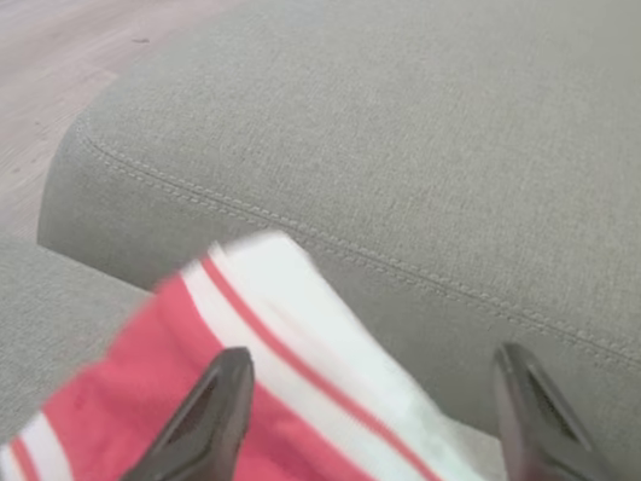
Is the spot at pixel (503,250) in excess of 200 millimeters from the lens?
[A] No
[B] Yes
B
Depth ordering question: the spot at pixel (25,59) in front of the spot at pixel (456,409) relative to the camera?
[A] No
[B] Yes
A
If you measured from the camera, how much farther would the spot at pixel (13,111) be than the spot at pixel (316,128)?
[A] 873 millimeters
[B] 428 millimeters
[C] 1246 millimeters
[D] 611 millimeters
D
